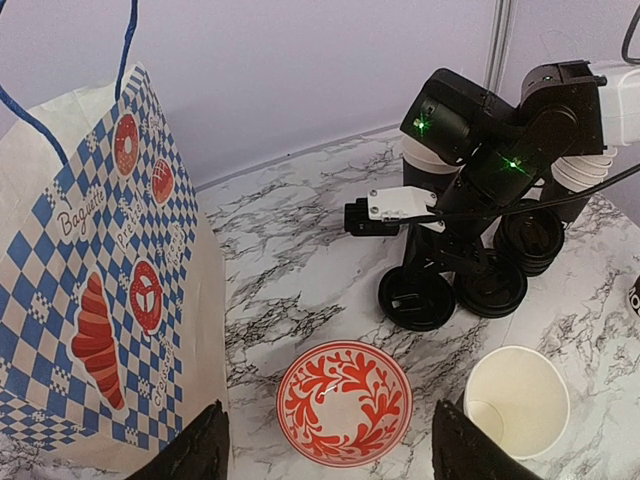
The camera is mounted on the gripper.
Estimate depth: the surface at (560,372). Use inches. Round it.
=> 12 inches.
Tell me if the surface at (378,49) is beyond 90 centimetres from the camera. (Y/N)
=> N.
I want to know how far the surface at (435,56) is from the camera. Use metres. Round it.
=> 0.62 metres.
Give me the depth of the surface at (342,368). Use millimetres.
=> 312 millimetres.
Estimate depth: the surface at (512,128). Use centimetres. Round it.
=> 22 centimetres.
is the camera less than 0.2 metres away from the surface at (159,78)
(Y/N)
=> N.
